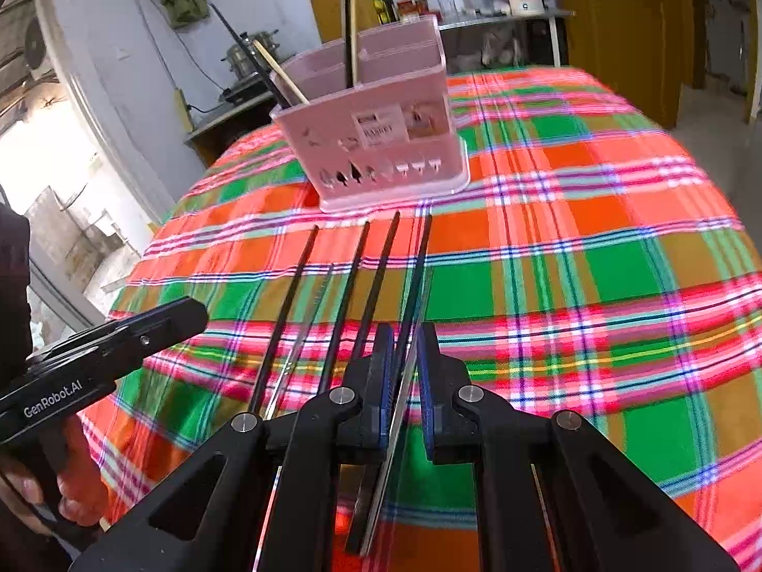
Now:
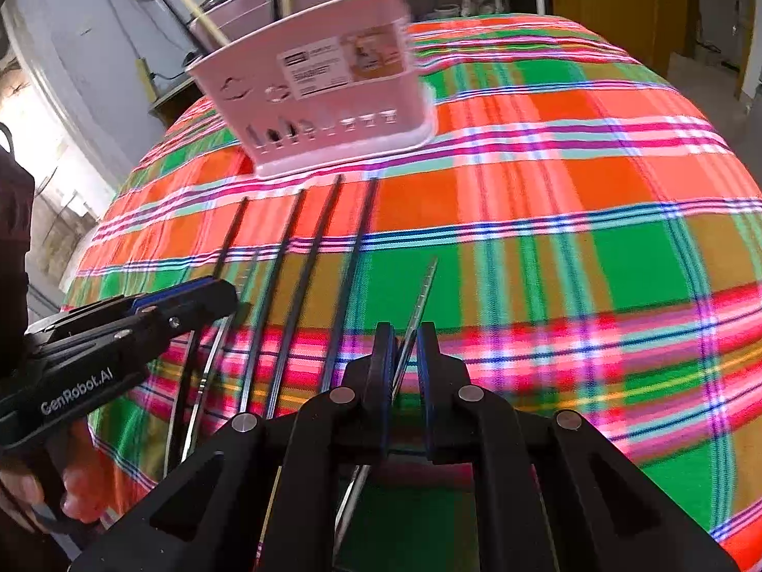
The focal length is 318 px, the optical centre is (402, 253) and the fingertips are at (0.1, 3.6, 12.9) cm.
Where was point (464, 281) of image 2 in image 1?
[494, 287]
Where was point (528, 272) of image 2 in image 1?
[539, 279]
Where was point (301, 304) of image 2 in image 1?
[373, 305]
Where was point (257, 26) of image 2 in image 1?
[333, 88]
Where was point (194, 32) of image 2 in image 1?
[273, 84]
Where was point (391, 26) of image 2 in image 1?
[441, 99]
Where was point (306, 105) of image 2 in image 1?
[371, 155]
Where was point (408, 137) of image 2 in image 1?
[449, 183]
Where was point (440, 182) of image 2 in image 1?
[475, 218]
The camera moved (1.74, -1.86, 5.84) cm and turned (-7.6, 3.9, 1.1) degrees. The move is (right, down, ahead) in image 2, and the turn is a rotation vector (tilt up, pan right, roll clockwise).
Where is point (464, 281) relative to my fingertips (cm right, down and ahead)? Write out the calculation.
Same point in image 1: (494, 287)
Lens distortion: small
Corrected for the turn = (494, 287) rotated by (7.6, -3.9, -1.1) degrees = (471, 243)
Disparity in y = 243 - 281 = -38 px
Pixels from centre = 243 - 253 = -10 px
Depth = (focal length * move down - pixels from centre * move ahead) / disparity = (318 * (-1.86) - (-10) * 5.84) / (-38) = (-591.48 - (-58.4)) / (-38) = -533.08 / (-38) = 14.0 cm
Right of the camera = (x - centre x) * depth / focal length = (464 - 402) * 14.0 / 318 = 2.7 cm
Down from the camera = (y - centre y) * depth / focal length = (281 - 253) * 14.0 / 318 = 1.2 cm
From the fingertips = (right, down, depth) - fingertips = (2.7, 1.2, 14.0) - (0.1, 3.6, 12.9) = (2.6, -2.4, 1.1) cm
Would the fingertips close on that exact spot? no
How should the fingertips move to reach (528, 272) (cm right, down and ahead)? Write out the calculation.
Same point in image 1: (539, 279)
Lens distortion: small
Corrected for the turn = (539, 279) rotated by (7.6, -3.9, -1.1) degrees = (514, 234)
Disparity in y = 234 - 272 = -38 px
Pixels from centre = 234 - 253 = -19 px
Depth = (focal length * move down - pixels from centre * move ahead) / disparity = (318 * (-1.86) - (-19) * 5.84) / (-38) = (-591.48 - (-110.96)) / (-38) = -480.52 / (-38) = 12.6 cm
Right of the camera ≈ 5.3 cm
Down from the camera ≈ 0.8 cm
From the fingertips = (right, down, depth) - fingertips = (5.3, 0.8, 12.6) - (0.1, 3.6, 12.9) = (5.2, -2.8, -0.3) cm
Would the fingertips close on that exact spot? no
